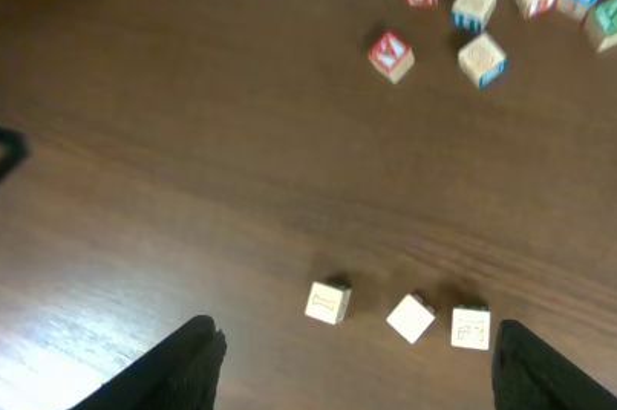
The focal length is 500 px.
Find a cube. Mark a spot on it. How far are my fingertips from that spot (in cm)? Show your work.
Where the fingertips would meet: at (351, 344), depth ≈ 9.5 cm
Cube: at (412, 315), depth ≈ 42.0 cm
Forward = object depth - fingertip depth = 42.0 - 9.5 = 32.5 cm
Right of the fingertips ≈ 5.1 cm
Down from the fingertips ≈ 9.5 cm
Straight-line distance = √(forward² + right² + down²) = √(32.5² + 5.1² + 9.5²) = 34.2 cm
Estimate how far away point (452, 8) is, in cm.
45.6
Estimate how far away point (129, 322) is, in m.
0.52
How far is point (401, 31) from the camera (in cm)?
49.7
